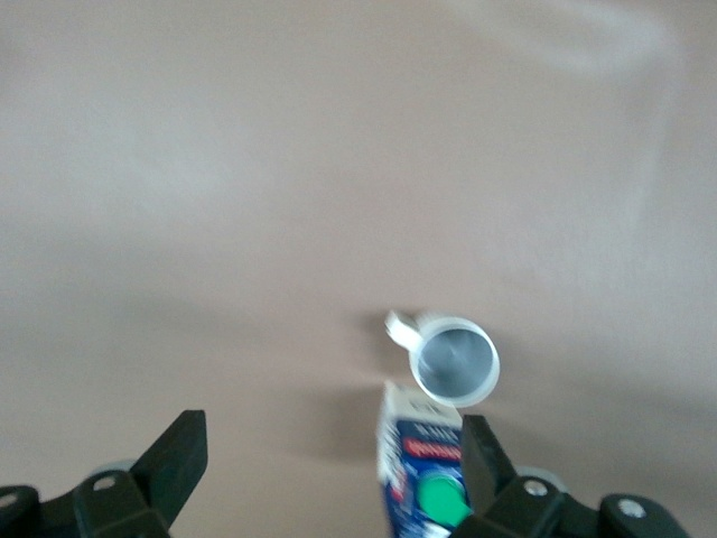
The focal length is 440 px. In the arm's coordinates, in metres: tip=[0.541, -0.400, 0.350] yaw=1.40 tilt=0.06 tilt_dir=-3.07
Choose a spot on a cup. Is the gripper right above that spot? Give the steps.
Cup: pixel (456, 362)
Going straight down, the gripper lands at: (358, 317)
Gap right in the picture ~ 0.114 m
Gap up in the picture ~ -0.056 m
Picture right, in the arm's axes = (cos(yaw), sin(yaw)) = (cos(1.40), sin(1.40)) = (0.170, 0.985)
Picture up, in the arm's axes = (-sin(yaw), cos(yaw)) = (-0.985, 0.170)
Move = gap right * picture right + gap up * picture up = 0.114 * (0.170, 0.985) + (-0.056) * (-0.985, 0.170) = (0.075, 0.103) m
Target = tip + move = (0.541, -0.400) + (0.075, 0.103) = (0.616, -0.297) m
Distance to move = sqrt(0.075**2 + 0.103**2) = 0.127 m
Lined up (within 0.02 m)? 0.127 >= 0.02, so no
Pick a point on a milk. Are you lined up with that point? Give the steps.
Milk: pixel (430, 478)
Going straight down, the gripper lands at: (358, 317)
Gap right in the picture ~ 0.061 m
Gap up in the picture ~ -0.115 m
Picture right, in the arm's axes = (cos(yaw), sin(yaw)) = (cos(1.40), sin(1.40)) = (0.170, 0.985)
Picture up, in the arm's axes = (-sin(yaw), cos(yaw)) = (-0.985, 0.170)
Move = gap right * picture right + gap up * picture up = 0.061 * (0.170, 0.985) + (-0.115) * (-0.985, 0.170) = (0.124, 0.041) m
Target = tip + move = (0.541, -0.400) + (0.124, 0.041) = (0.665, -0.359) m
Distance to move = sqrt(0.124**2 + 0.041**2) = 0.131 m
Lined up (within 0.02 m)? 0.131 >= 0.02, so no
